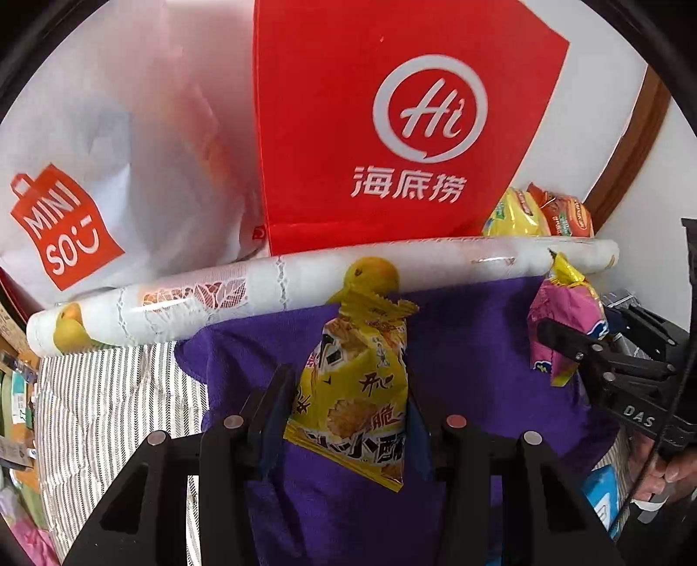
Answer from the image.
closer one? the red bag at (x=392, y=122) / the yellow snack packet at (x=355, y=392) yellow snack packet
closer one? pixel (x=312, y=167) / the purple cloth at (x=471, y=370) pixel (x=312, y=167)
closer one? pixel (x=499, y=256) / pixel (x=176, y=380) pixel (x=176, y=380)
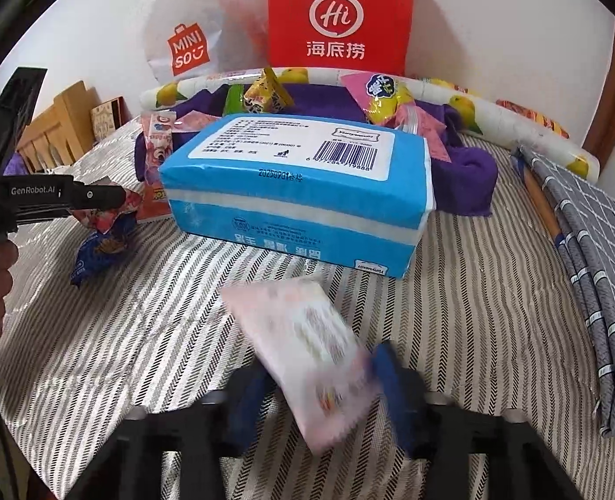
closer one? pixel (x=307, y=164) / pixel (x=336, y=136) pixel (x=307, y=164)
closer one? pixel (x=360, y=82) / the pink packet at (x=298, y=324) pink packet at (x=298, y=324)
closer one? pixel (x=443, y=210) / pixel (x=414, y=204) pixel (x=414, y=204)
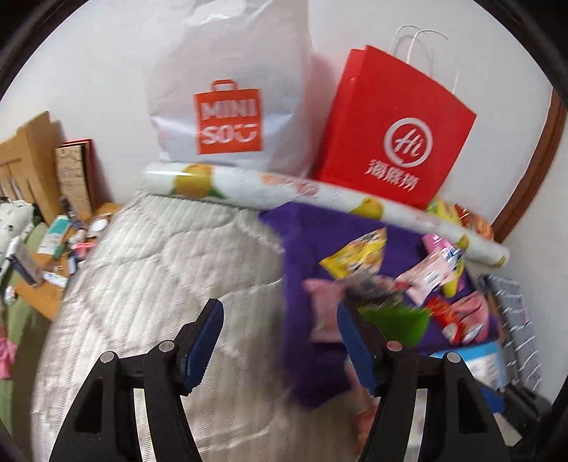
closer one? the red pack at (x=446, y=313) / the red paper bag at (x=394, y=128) red pack
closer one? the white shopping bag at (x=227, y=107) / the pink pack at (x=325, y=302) pink pack
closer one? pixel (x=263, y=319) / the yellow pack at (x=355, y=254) pixel (x=263, y=319)
